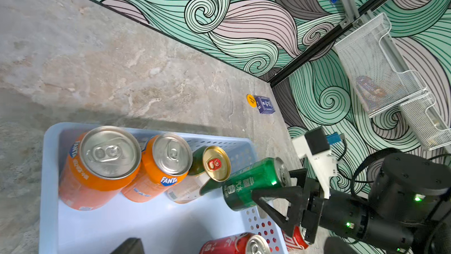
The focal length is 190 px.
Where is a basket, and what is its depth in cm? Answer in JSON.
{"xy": [80, 236], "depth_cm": 23.1}
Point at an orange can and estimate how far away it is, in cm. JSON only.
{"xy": [100, 168], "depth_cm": 17.9}
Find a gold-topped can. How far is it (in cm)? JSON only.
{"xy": [211, 163], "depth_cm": 27.7}
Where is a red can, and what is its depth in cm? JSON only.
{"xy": [245, 249], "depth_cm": 25.8}
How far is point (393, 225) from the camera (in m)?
0.244
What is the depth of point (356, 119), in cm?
71.0
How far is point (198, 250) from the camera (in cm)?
32.7
